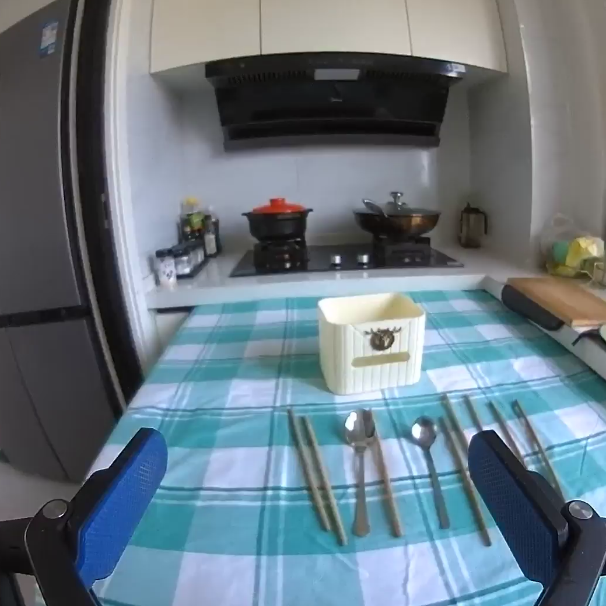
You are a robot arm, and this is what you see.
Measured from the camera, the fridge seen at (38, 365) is 100 cm away.
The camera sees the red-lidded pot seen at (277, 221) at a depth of 117 cm.
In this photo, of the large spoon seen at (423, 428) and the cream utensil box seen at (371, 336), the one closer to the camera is the large spoon.
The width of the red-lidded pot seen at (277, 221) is 20 cm.
